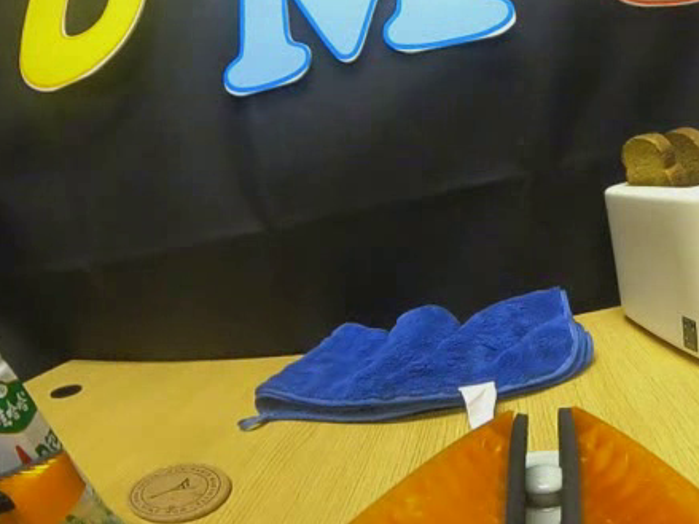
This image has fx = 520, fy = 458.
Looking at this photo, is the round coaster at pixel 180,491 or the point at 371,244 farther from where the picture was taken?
My answer is the point at 371,244.

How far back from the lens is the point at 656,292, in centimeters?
The camera is 40.2 cm from the point at 656,292.

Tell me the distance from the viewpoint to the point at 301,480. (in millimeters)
Close to 344 mm.

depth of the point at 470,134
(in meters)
Around 0.575 m.

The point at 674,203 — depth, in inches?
13.2 in, roughly.

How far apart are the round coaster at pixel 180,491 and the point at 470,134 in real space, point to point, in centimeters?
About 52.6 cm apart.

